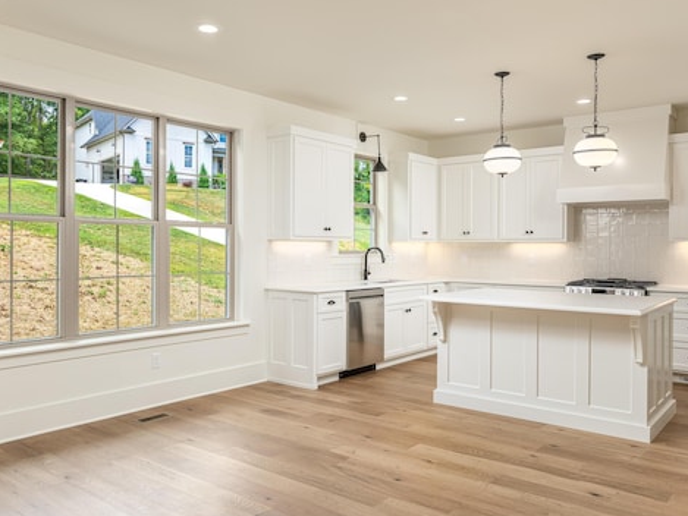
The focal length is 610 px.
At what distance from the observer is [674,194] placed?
6042 millimetres

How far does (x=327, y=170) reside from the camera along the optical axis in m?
5.98

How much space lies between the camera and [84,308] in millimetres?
4398

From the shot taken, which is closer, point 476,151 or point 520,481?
point 520,481

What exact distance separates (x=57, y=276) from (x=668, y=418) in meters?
4.49

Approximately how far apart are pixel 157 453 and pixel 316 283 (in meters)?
2.89

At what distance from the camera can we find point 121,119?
4.62m

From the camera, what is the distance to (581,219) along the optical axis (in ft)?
22.8

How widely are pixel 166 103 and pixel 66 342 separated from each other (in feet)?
6.56

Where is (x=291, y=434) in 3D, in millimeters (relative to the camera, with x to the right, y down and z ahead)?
(-356, 1184, 4050)

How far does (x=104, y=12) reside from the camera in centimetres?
366

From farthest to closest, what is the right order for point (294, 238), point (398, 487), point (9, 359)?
point (294, 238), point (9, 359), point (398, 487)

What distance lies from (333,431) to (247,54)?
2.80 meters

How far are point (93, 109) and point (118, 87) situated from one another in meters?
0.25

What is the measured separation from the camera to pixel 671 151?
19.8ft

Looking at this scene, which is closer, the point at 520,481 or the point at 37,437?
the point at 520,481

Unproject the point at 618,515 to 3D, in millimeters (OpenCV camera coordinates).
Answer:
(1278, 1201, 2869)

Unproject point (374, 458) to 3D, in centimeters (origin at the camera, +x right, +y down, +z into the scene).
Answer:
(18, 119, 362)

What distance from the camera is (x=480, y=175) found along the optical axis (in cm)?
732

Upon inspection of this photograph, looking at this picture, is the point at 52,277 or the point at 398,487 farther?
the point at 52,277

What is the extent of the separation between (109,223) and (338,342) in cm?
230

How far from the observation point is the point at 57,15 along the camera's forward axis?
3690 mm

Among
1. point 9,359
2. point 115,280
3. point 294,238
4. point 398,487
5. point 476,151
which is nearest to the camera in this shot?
point 398,487
